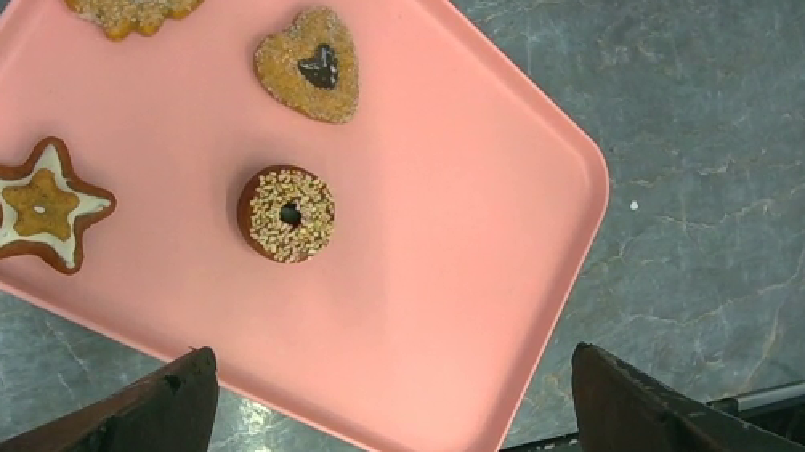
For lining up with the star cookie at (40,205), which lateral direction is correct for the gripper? left
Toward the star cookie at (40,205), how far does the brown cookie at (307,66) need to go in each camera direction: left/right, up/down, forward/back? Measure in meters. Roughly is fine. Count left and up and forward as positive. +0.09, -0.07, -0.05
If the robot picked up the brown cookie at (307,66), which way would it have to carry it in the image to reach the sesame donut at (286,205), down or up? down
